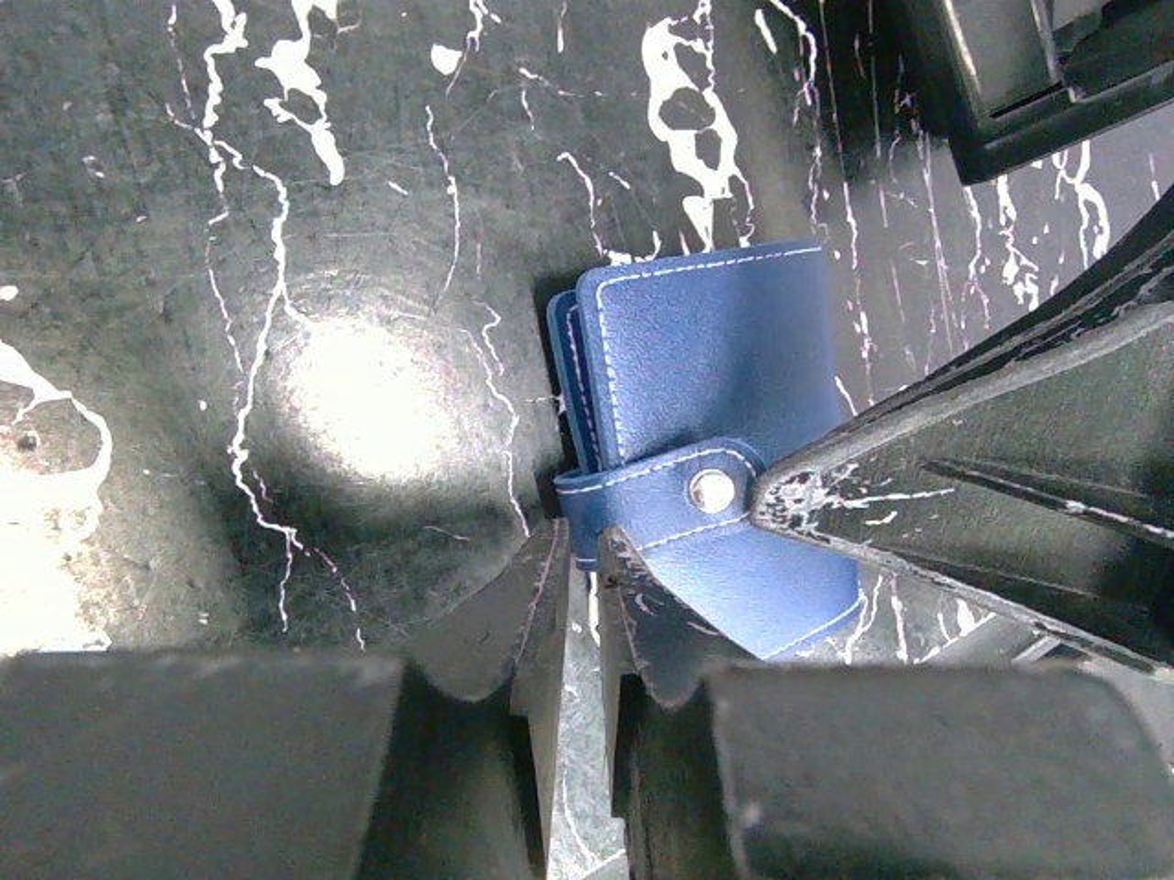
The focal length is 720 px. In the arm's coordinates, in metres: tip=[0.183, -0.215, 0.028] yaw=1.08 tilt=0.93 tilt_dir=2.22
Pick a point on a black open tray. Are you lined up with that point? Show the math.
Black open tray: at (1028, 83)
Going straight down, the gripper lands at: (568, 535)
Error right in the picture ≈ 0.114 m
Error up in the picture ≈ 0.111 m
Picture right, in the arm's axes = (cos(yaw), sin(yaw)) = (cos(1.08), sin(1.08)) = (0.471, 0.882)
Picture up, in the arm's axes = (-sin(yaw), cos(yaw)) = (-0.882, 0.471)
Move = error right × picture right + error up × picture up = 0.114 × (0.471, 0.882) + 0.111 × (-0.882, 0.471) = (-0.044, 0.153) m
Target = tip + move = (0.183, -0.215) + (-0.044, 0.153) = (0.139, -0.062) m
Distance to move = √((-0.044)² + 0.153²) = 0.159 m
Lined up (within 0.02 m)? 0.159 ≥ 0.02, so no
